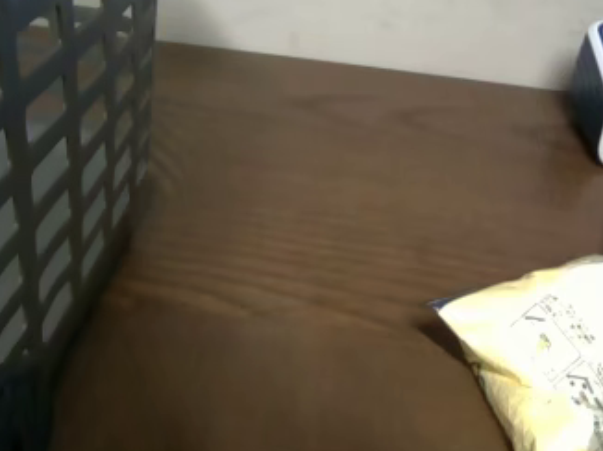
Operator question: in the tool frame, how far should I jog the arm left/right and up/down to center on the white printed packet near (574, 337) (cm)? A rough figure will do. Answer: Right 9 cm, down 10 cm
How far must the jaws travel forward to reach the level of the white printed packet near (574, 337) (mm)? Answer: 138 mm
